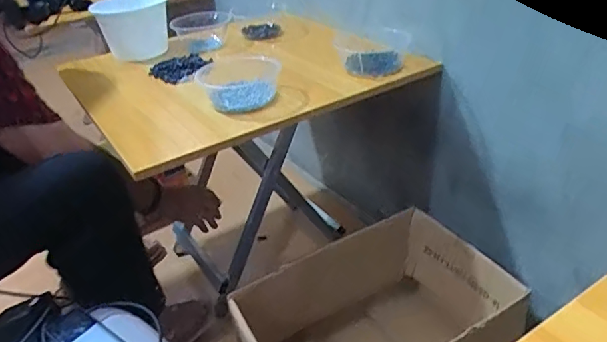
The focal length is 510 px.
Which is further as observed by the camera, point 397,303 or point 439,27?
point 397,303

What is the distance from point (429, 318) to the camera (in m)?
1.081

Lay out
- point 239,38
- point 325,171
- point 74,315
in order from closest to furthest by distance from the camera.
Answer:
point 74,315 → point 239,38 → point 325,171

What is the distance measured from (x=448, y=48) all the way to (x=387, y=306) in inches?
21.89

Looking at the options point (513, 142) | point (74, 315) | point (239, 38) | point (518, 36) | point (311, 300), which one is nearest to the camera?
point (74, 315)

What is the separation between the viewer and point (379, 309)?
1.101 m

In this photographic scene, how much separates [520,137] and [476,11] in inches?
8.38

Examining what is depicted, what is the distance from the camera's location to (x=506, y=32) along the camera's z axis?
77.3cm

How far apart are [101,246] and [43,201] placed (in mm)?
118

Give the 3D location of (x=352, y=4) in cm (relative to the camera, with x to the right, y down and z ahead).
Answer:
(10.8, -36.7, 112.1)

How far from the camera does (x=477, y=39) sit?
2.686 feet

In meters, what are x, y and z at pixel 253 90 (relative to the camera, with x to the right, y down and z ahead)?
(-0.085, -0.135, 0.856)

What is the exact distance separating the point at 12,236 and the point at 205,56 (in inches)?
19.31

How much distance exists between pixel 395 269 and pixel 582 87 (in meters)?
0.475

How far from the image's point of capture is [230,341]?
0.991 m

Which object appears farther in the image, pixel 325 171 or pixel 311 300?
pixel 325 171

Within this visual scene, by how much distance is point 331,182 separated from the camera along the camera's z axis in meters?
1.504

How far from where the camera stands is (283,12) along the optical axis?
1171 millimetres

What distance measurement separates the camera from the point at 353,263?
3.144 feet

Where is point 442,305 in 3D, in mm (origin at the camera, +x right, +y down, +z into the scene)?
(299, 289, 1097)

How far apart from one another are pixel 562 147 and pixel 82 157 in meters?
0.752

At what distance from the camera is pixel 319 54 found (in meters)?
1.172
